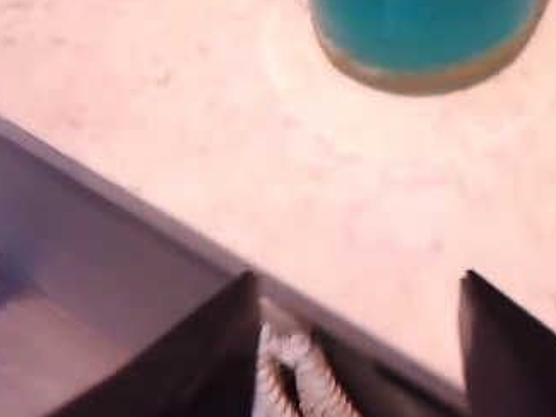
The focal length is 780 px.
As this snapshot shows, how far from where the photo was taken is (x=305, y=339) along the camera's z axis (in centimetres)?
18.5

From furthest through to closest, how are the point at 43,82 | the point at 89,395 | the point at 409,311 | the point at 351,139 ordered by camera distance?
1. the point at 43,82
2. the point at 351,139
3. the point at 409,311
4. the point at 89,395

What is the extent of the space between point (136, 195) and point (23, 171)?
0.068 m

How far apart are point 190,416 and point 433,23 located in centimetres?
10.9

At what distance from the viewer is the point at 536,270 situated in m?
0.166

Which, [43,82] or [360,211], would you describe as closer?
[360,211]

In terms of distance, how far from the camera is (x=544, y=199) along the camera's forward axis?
0.174 m

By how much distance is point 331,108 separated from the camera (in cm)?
19.7

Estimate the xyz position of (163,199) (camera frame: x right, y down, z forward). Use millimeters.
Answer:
(-28, -2, 193)

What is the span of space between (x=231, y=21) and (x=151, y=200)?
0.059 metres

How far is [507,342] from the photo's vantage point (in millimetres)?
104

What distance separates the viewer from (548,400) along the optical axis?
0.297 feet

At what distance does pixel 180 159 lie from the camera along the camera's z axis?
19.8cm

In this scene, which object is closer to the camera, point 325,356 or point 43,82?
point 325,356

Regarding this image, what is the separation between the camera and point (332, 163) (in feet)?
0.620

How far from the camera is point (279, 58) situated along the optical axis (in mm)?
208

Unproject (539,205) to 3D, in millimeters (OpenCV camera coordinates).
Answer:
(59, 0, 173)

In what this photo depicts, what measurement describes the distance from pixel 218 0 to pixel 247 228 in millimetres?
76

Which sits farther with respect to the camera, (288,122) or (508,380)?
(288,122)

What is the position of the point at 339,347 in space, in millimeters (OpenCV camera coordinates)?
(14, 32, 183)

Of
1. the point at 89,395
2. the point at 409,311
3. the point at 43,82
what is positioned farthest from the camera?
the point at 43,82

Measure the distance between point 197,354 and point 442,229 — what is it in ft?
0.287

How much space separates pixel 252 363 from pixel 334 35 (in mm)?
93
